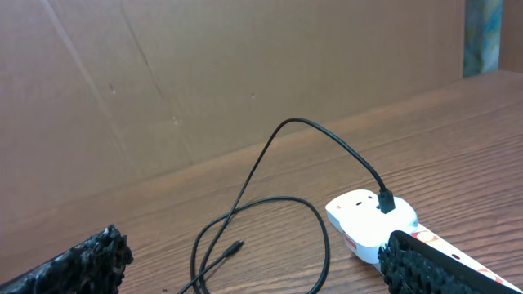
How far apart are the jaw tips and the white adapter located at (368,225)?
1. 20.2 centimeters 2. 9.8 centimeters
1. 20.2 centimeters
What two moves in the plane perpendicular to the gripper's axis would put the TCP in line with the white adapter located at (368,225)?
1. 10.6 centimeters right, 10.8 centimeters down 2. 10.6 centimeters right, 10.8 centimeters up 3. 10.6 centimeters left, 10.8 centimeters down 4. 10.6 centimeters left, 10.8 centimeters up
1. 10.6 centimeters right, 10.8 centimeters down
